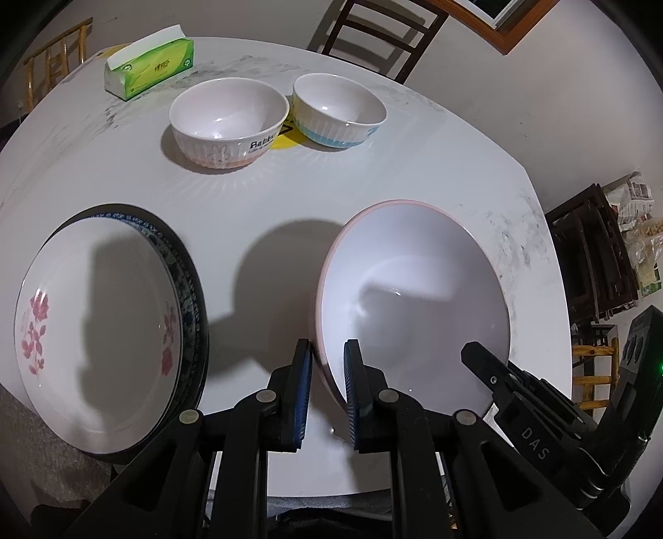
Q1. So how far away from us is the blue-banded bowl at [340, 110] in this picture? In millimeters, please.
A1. Estimated at 288 mm.

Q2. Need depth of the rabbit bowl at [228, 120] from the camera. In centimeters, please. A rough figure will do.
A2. About 23 cm from the camera.

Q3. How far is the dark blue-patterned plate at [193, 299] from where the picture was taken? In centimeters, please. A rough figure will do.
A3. It's roughly 16 cm from the lens.

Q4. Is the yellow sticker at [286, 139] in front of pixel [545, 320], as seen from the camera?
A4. yes

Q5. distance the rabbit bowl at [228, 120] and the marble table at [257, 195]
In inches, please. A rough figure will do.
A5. I get 4 in.

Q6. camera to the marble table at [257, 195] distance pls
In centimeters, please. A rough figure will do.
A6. The camera is 23 cm from the marble table at [257, 195].

